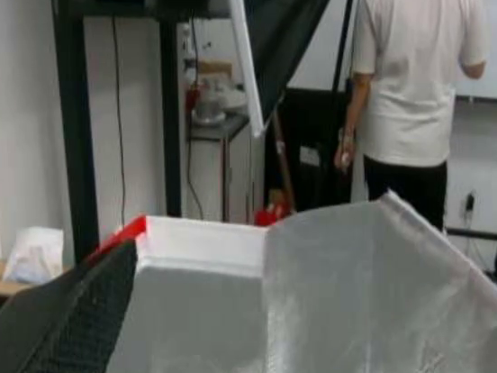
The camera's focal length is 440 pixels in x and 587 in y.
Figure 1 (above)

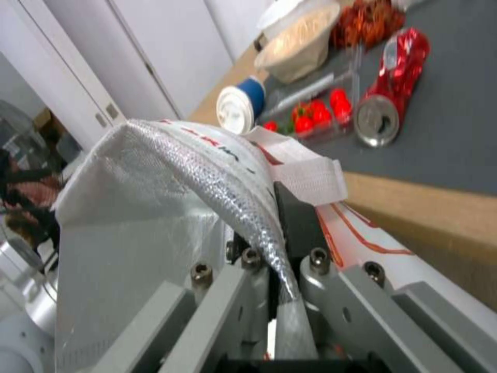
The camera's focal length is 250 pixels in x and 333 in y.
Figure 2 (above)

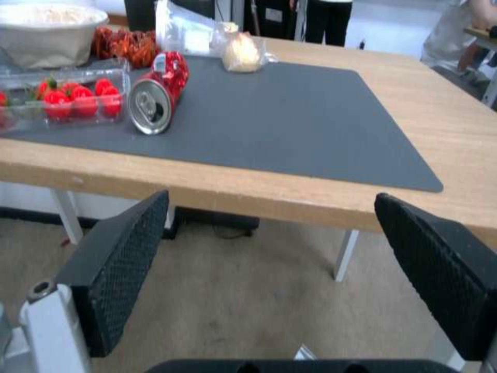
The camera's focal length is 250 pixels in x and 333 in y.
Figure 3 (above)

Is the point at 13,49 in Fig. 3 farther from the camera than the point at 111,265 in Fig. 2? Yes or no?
Yes
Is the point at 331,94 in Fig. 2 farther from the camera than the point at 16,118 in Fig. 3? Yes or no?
Yes
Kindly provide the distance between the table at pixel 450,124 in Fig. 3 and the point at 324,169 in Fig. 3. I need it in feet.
Approx. 0.9 feet
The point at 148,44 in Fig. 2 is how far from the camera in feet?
Approx. 3.7 feet
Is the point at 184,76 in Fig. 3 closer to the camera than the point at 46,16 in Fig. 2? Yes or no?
Yes
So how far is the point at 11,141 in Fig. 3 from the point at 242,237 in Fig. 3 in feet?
Approx. 3.3 feet
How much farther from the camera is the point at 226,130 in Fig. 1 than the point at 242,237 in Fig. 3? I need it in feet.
1.8 feet
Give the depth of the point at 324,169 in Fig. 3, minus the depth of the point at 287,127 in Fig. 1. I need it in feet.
-7.7 feet
